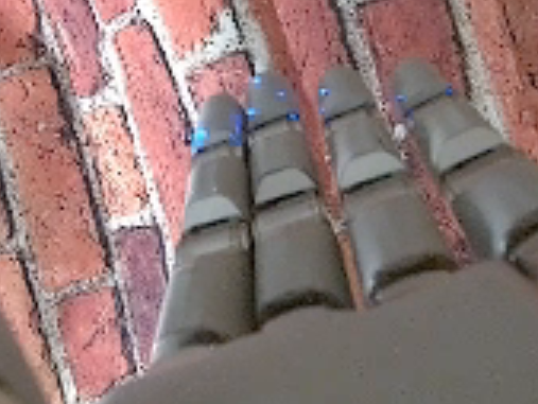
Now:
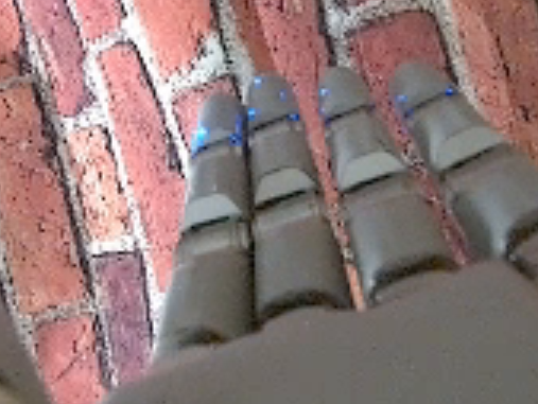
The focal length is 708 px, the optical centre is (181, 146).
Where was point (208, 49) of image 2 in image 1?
[221, 26]
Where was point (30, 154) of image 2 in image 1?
[48, 134]
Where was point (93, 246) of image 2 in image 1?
[112, 222]
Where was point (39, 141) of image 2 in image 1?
[57, 122]
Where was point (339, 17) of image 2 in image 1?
out of view
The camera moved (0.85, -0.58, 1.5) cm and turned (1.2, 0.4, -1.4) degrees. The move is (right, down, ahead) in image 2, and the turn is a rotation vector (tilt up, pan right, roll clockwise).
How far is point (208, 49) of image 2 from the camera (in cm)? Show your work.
Same point in image 1: (221, 26)
Lens distortion: small, but non-square pixels can throw off triangulation
Depth ≈ 48.7 cm
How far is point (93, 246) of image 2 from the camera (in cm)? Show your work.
Same point in image 1: (112, 222)
Lens distortion: small, but non-square pixels can throw off triangulation
Depth ≈ 59.7 cm
